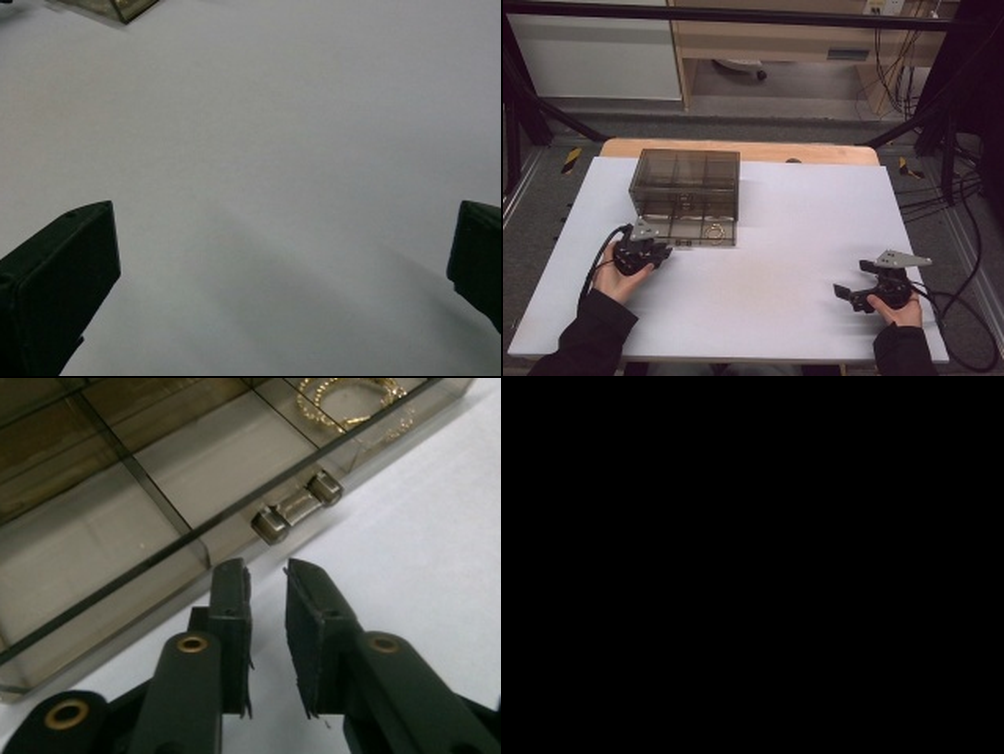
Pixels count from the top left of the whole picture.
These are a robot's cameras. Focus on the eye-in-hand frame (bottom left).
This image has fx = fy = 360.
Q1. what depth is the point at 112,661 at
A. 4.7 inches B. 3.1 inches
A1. A.

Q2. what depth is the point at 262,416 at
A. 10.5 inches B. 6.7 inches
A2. B.

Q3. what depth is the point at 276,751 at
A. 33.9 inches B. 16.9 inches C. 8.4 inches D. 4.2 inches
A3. D.

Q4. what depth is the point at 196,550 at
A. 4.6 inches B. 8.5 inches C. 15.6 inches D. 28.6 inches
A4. A.

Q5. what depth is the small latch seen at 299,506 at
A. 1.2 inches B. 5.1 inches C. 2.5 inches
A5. B.

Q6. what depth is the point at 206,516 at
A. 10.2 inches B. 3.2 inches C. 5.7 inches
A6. C.

